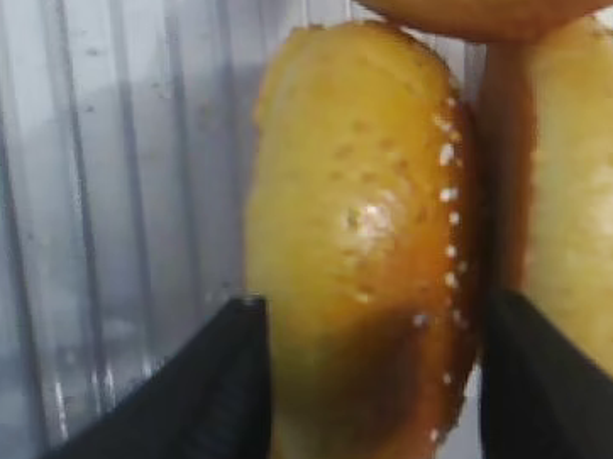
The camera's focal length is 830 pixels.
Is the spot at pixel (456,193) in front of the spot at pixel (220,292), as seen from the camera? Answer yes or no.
Yes

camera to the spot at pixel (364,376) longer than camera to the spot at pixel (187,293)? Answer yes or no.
No

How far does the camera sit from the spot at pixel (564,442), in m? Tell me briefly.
Maybe 0.080 meters.

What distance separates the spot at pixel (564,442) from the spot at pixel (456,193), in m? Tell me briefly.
It's about 0.065 meters.

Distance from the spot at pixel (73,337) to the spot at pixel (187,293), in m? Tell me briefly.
0.026 meters or so.

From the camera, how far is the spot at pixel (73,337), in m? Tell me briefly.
0.189 meters from the camera.

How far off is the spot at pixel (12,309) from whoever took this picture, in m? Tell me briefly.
Its depth is about 0.182 meters.

